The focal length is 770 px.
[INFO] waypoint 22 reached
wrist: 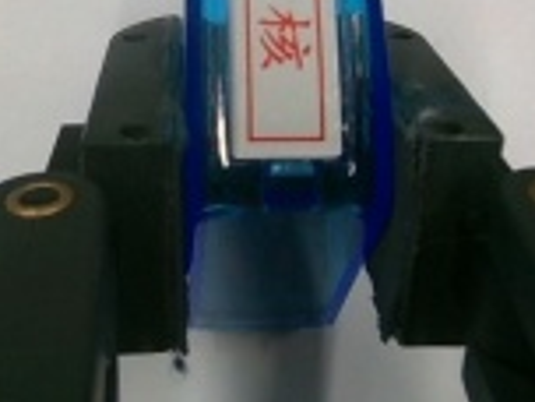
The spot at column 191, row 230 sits 3.5 inches from the camera.
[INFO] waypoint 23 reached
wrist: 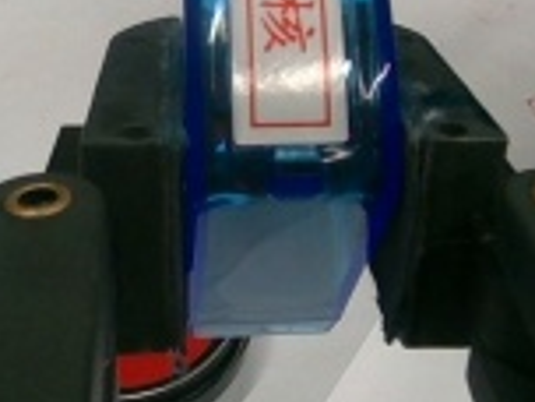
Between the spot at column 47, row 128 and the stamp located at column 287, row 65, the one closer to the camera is the stamp located at column 287, row 65.
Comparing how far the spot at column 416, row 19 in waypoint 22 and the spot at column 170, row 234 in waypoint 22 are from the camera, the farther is the spot at column 416, row 19 in waypoint 22.
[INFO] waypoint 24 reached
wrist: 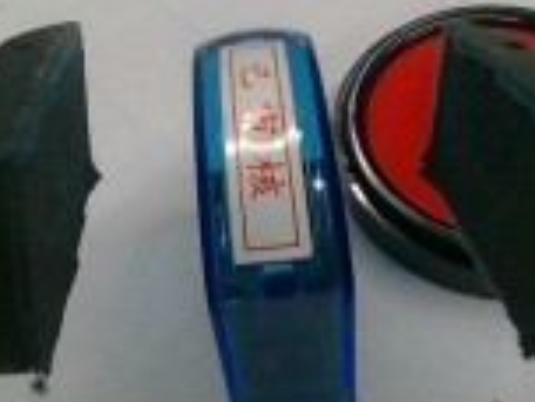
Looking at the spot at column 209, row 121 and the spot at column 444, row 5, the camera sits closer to the spot at column 209, row 121.
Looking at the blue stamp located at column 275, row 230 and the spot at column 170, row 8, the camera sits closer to the blue stamp located at column 275, row 230.
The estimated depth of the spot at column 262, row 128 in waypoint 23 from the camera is 3.5 inches.
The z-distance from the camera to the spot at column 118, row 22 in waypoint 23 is 11.8 inches.
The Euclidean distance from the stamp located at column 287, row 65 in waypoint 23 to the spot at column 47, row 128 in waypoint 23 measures 7.2 inches.
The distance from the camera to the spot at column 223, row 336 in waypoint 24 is 4.3 inches.
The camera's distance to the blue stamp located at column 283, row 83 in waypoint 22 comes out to 3.5 inches.
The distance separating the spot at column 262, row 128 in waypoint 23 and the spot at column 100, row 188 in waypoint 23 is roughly 0.8 inches.
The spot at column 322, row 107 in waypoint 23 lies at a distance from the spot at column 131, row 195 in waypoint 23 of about 1.0 inches.
